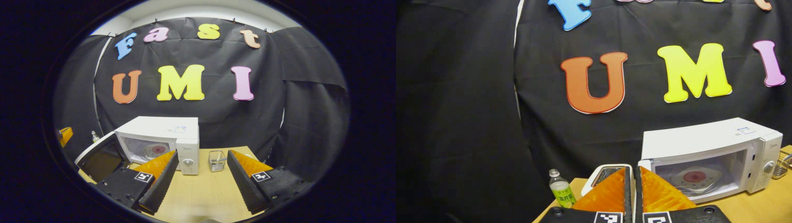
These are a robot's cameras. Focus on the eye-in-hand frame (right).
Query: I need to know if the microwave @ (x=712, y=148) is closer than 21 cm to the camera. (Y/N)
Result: N
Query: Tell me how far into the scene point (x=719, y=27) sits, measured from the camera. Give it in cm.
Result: 54.2 cm
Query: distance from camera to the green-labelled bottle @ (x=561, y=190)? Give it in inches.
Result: 16.6 in
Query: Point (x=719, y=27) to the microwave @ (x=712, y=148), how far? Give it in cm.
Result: 69.6 cm
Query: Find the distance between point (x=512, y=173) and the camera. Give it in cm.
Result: 66.8 cm
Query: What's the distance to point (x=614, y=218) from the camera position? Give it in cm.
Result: 6.9 cm
